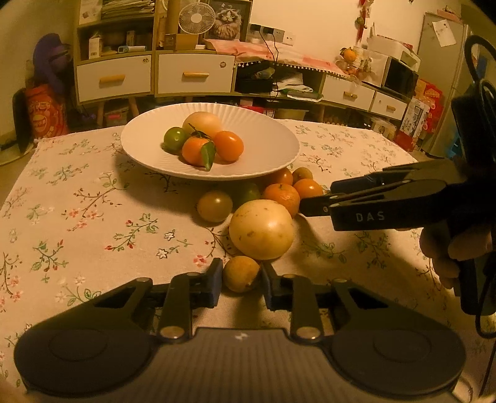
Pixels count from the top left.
[request] Does the large pale yellow fruit at (260, 227) measure wider than 29 mm?
[reply] Yes.
[request] To get the large pale yellow fruit at (260, 227) over to the white plate at (271, 146), would it have to move closer to the camera or farther from the camera?
[reply] Farther.
[request] Hey, in this wrist-cam shot, is the white plate at (271, 146) down or up from the large pale yellow fruit at (260, 227)?
[reply] Up.
[request] i want the orange tomato-like fruit at (283, 193) where the large pale yellow fruit at (260, 227) is. how far left/right, up/down and forward/back in camera terms?
[reply] Left: 24 mm / down: 27 mm / back: 43 mm.
